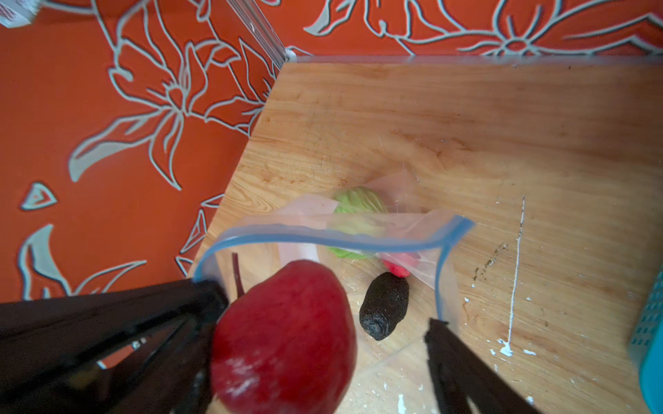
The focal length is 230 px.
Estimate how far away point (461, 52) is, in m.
0.405
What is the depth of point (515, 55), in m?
0.369
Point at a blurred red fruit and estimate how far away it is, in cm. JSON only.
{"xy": [287, 337], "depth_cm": 8.3}
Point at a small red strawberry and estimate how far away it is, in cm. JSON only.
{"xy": [395, 269], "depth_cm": 30.6}
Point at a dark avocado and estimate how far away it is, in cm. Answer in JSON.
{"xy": [386, 310], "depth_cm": 26.4}
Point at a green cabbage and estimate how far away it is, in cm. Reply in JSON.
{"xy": [359, 204], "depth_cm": 29.6}
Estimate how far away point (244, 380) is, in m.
0.077
